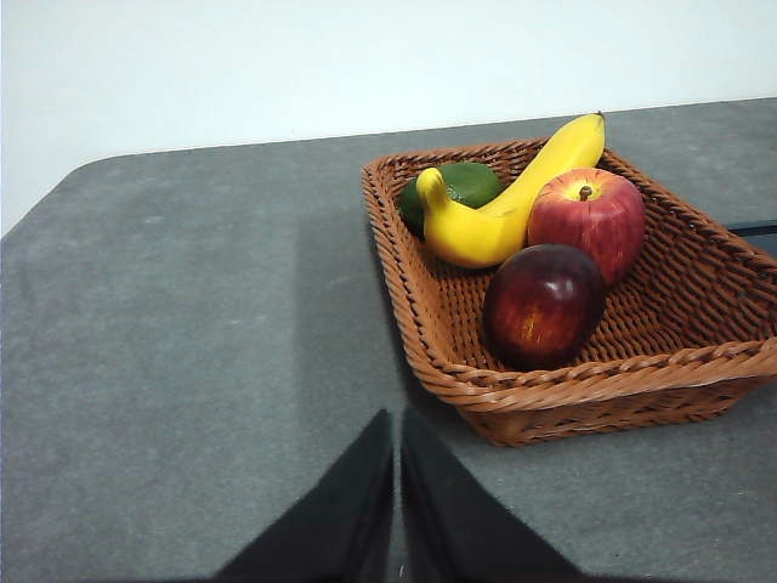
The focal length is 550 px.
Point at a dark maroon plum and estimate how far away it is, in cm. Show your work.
Pixel: (543, 307)
Opposite edges: (483, 307), (603, 307)
Size in pixels = 603 - 483 = 120 px
Physical size ≈ 6.0 cm
Distance = focal length × physical size / size in pixels = 550 × 6.0 / 120 = 27.5 cm
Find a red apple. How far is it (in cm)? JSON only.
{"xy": [585, 219], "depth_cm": 31.8}
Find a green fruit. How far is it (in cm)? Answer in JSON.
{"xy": [458, 185], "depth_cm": 40.0}
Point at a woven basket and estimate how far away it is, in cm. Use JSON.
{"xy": [704, 366], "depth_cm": 21.7}
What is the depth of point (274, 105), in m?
0.664
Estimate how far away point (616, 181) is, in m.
0.337
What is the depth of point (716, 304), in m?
0.298
